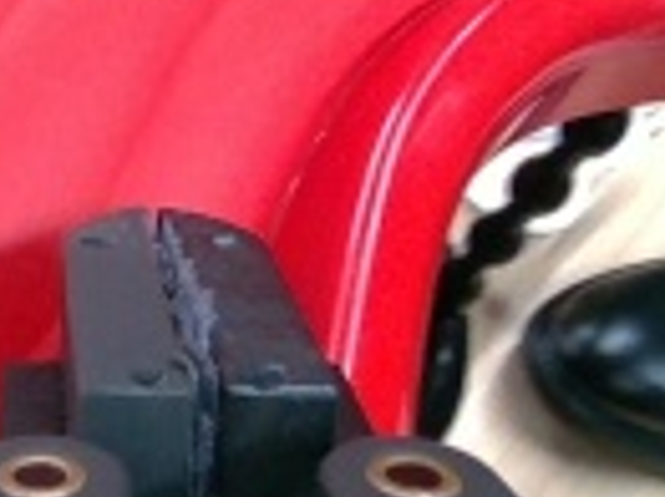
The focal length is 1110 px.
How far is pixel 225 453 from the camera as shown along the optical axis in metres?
0.08

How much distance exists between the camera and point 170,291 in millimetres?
98

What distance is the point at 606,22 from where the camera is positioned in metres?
0.15

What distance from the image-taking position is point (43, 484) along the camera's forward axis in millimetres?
73

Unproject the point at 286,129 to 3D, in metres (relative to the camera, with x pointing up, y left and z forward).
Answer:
(0.015, 0.006, 0.144)

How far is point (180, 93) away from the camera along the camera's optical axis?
143mm

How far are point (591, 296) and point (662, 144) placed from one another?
140mm

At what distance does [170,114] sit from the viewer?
142 mm

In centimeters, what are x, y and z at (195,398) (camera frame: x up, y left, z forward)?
(-1.1, 1.0, 8.2)

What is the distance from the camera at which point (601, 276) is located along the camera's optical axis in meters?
0.50

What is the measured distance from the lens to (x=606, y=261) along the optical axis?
1.786ft

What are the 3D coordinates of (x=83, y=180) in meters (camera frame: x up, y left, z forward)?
(0.009, 0.030, 0.133)

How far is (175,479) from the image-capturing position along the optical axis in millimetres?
81
